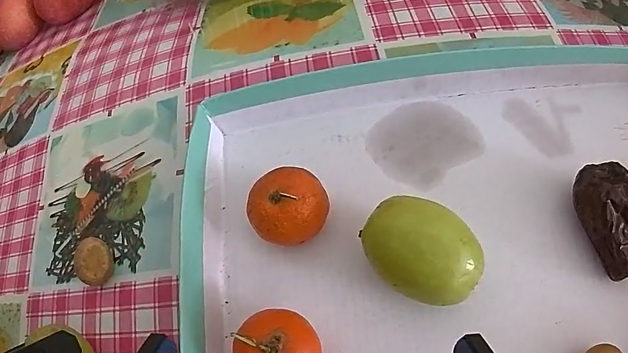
Q: Report the point-to-point distance between the green fruit at (418, 246) and the orange at (275, 344). (Unit: inches) Tell me briefly.
A: roughly 2.6 inches
Q: Is the green fruit at (418, 246)'s width under 1.1 inches?
A: No
